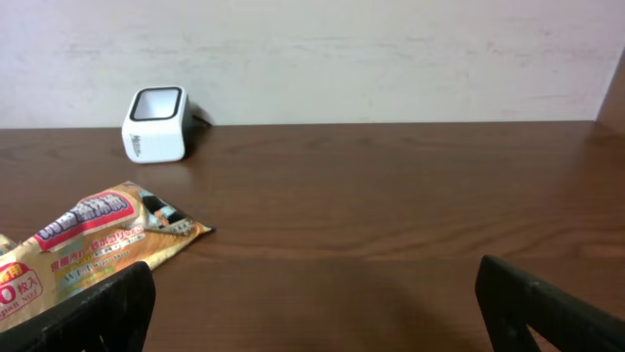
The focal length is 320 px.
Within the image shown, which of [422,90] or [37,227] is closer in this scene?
[37,227]

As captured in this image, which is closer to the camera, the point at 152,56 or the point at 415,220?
the point at 415,220

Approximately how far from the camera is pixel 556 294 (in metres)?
0.068

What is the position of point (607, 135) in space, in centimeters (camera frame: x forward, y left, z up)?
(53.5, -50.8, 6.7)

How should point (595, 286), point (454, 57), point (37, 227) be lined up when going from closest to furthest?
point (595, 286)
point (37, 227)
point (454, 57)

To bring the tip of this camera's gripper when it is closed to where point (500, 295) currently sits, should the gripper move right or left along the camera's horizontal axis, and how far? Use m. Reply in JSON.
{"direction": "right", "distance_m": 0.051}

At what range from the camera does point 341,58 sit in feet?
1.803

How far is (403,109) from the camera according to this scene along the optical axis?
1.951ft

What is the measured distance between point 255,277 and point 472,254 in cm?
21.6

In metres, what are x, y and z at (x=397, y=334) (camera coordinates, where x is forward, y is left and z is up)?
(0.247, -0.069, -0.125)

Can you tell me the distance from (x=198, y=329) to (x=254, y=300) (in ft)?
0.161

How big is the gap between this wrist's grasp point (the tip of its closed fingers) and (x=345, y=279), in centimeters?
21.2

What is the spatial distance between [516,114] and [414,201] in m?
0.364

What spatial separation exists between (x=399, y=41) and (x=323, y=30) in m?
0.130

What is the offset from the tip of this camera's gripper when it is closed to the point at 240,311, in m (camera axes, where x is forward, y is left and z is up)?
(0.175, 0.059, -0.082)

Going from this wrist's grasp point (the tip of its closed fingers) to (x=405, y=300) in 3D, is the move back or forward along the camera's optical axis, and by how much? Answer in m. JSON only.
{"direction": "forward", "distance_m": 0.178}

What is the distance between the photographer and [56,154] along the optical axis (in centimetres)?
53.0

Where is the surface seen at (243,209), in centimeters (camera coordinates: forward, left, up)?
(38.9, 8.1, -4.3)

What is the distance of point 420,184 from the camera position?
424 mm

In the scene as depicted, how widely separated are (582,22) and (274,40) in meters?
0.509

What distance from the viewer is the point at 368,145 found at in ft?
1.718

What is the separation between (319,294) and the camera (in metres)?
0.280

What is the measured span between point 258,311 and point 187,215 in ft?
0.466

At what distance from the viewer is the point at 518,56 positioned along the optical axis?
54.4 cm

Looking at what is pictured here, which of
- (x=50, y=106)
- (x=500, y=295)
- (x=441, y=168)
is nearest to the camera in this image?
(x=500, y=295)

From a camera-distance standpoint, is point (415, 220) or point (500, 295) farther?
point (415, 220)

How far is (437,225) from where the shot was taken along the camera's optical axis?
13.96 inches
